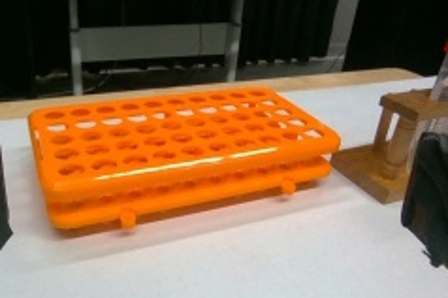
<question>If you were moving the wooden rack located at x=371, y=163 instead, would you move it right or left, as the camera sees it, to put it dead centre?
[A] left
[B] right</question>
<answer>[A]</answer>
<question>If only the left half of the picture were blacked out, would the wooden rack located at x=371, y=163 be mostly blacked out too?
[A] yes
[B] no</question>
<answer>[B]</answer>
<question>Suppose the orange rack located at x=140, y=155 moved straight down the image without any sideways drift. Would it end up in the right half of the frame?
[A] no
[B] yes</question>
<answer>[A]</answer>
